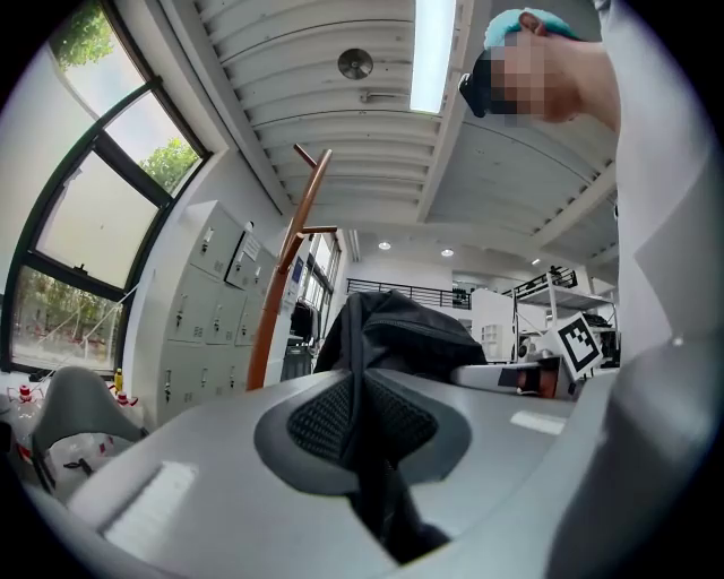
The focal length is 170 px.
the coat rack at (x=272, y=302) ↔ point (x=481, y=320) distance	8.3 m
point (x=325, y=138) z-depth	1.3 m
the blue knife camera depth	not found
